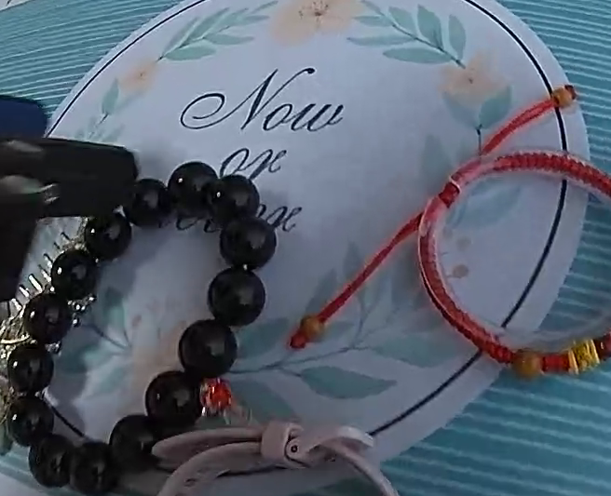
Taking depth into account, what's the distance between the point at (70, 103) and the point at (96, 229)?
Answer: 3.6in
What depth does the camera see the point at (360, 16) at?
Answer: 7.9in
Hey, which is nearer the camera, the point at (152, 453) or the point at (200, 100)?
Answer: The point at (152, 453)
